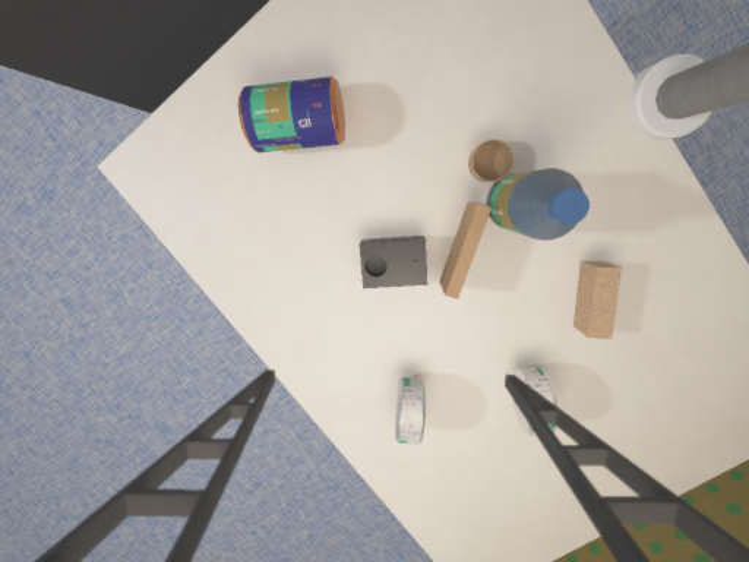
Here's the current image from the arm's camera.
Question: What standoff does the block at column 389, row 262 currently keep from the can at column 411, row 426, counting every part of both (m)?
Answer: 0.13 m

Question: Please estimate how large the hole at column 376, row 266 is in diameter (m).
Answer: 0.03 m

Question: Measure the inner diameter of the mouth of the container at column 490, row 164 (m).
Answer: 0.05 m

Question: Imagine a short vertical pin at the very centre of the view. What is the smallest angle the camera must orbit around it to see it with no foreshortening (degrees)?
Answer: 77°

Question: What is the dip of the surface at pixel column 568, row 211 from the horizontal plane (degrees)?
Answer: 0°

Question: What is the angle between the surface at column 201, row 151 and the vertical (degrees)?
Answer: 90°

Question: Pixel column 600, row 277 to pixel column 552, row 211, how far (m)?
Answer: 0.19 m

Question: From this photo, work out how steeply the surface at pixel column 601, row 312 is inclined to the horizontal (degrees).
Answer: 0°

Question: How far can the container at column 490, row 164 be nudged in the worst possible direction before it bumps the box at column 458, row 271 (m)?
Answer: 0.03 m

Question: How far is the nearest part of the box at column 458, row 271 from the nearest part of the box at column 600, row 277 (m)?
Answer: 0.15 m

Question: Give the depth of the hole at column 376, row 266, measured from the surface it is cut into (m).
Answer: 0.02 m

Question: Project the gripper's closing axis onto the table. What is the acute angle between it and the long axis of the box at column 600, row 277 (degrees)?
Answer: 88°

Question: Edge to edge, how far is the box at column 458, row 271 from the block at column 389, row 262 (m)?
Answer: 0.02 m

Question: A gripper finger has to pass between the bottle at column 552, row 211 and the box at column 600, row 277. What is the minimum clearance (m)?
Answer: 0.08 m

